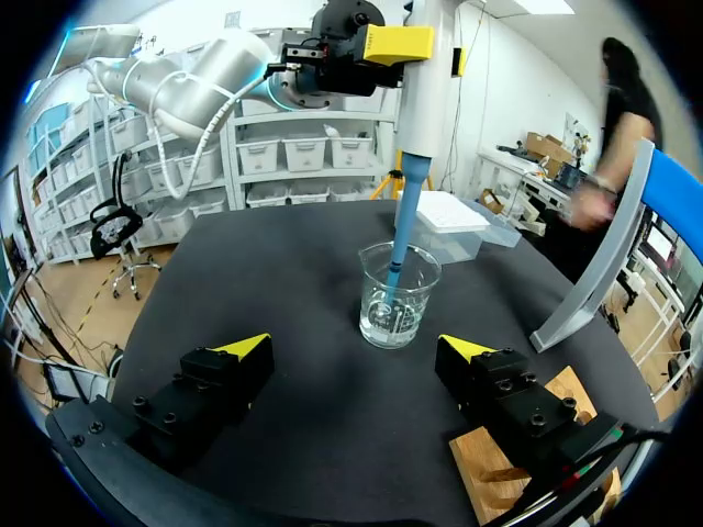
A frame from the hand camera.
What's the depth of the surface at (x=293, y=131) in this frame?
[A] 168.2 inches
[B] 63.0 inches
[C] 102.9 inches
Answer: [B]
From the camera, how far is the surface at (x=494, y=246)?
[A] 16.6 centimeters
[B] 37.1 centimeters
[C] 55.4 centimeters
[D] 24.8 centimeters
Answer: [B]
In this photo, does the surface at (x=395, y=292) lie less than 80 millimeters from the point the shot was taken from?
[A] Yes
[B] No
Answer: [B]
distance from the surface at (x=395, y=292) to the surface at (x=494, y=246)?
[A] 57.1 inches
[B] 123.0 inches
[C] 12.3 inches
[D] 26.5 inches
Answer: [C]
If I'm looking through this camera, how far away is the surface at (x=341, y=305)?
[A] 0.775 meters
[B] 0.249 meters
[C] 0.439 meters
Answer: [B]
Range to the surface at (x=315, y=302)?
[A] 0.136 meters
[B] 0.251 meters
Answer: [B]
